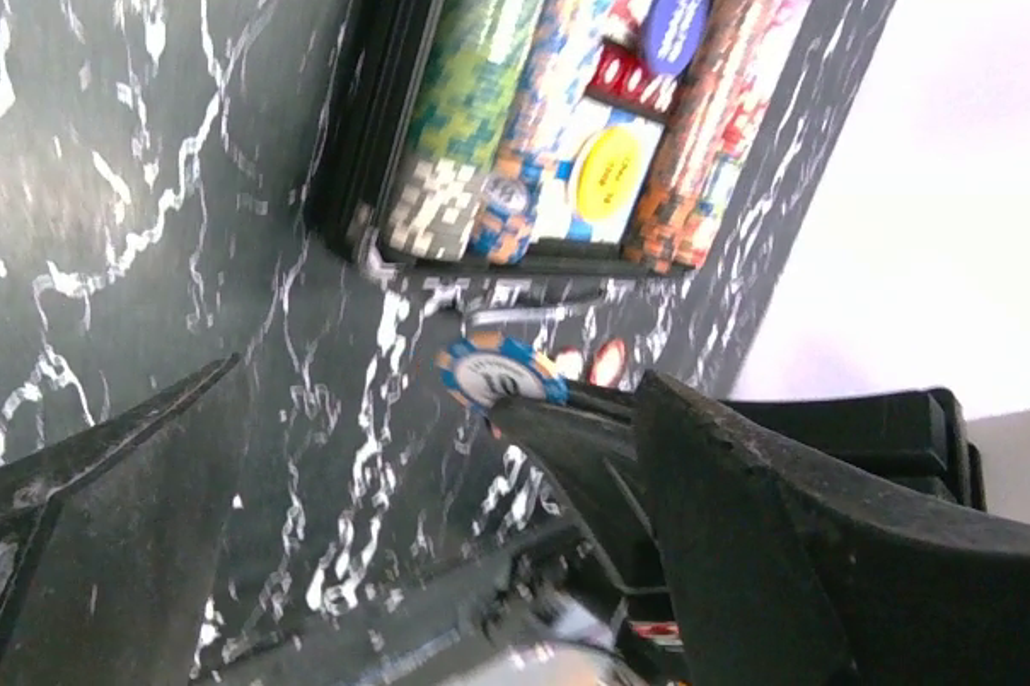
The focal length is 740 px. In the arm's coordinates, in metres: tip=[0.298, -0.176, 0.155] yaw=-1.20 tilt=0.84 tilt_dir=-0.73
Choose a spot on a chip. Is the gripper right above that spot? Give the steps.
Chip: pixel (493, 369)
Spot straight below the gripper: (134, 181)
Error right in the image ≈ 0.054 m
Error up in the image ≈ -0.044 m
Image right, in the arm's axes = (cos(yaw), sin(yaw)) = (cos(-1.20), sin(-1.20)) = (0.362, -0.932)
Image up, in the arm's axes = (-sin(yaw), cos(yaw)) = (0.932, 0.362)
Move = error right * image right + error up * image up = 0.054 * (0.362, -0.932) + (-0.044) * (0.932, 0.362) = (-0.021, -0.066) m
Goal = tip + move = (0.298, -0.176) + (-0.021, -0.066) = (0.277, -0.242) m
Distance to move = sqrt((-0.021)^2 + (-0.066)^2) = 0.069 m
Lined up (within 0.02 m)? 0.069 >= 0.02, so no
